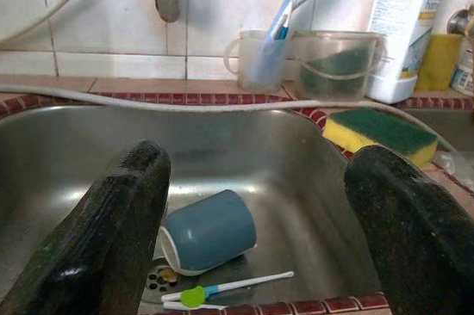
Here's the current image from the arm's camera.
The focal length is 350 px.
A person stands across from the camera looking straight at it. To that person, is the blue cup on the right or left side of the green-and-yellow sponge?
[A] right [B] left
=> A
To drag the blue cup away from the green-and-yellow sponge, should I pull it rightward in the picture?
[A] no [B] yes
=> A
